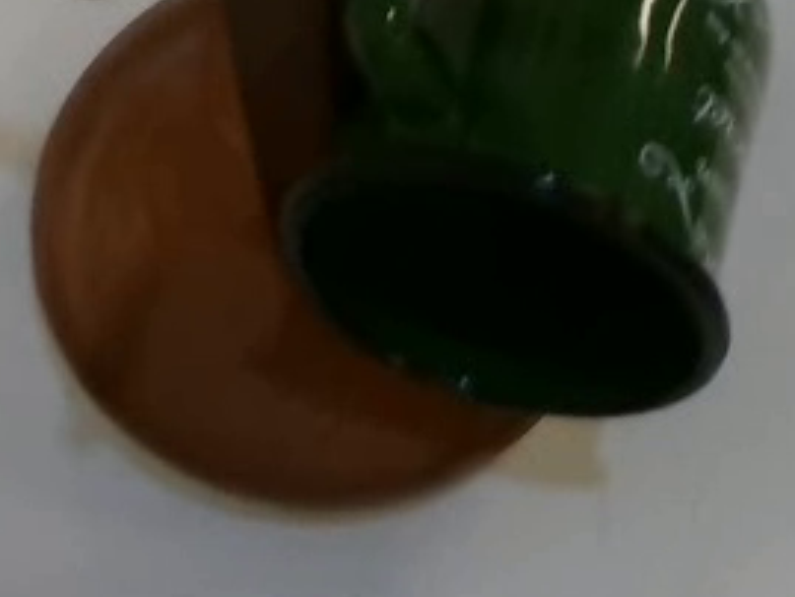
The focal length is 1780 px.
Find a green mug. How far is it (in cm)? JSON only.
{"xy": [462, 261], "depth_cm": 39.0}
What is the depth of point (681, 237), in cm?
32.5
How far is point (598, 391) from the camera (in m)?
0.381
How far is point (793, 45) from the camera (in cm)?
48.0
